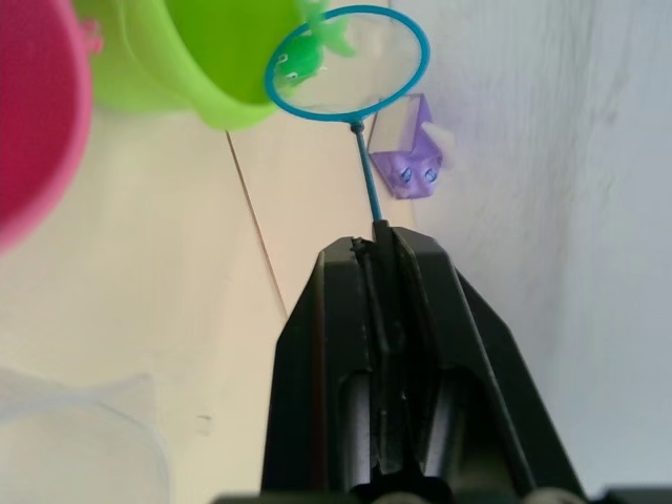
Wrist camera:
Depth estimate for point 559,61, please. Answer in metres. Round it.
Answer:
0.54m.
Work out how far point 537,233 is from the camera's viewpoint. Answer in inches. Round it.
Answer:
27in.
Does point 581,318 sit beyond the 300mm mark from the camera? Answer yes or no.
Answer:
Yes.
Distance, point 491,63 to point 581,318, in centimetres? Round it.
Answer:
44cm.
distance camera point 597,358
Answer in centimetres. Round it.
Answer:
70cm.
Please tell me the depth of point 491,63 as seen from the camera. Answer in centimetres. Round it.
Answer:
58cm.
